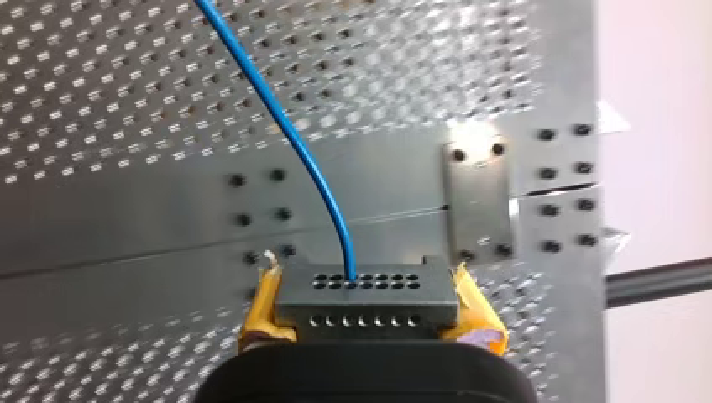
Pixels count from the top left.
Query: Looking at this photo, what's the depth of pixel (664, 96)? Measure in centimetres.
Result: 42.3
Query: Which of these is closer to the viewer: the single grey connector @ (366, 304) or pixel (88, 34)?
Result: single grey connector @ (366, 304)
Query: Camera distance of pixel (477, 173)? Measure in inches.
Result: 15.6
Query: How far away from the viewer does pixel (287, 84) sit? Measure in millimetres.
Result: 375
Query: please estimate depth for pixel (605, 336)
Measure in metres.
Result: 0.434
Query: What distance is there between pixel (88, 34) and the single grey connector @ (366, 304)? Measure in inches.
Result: 13.5
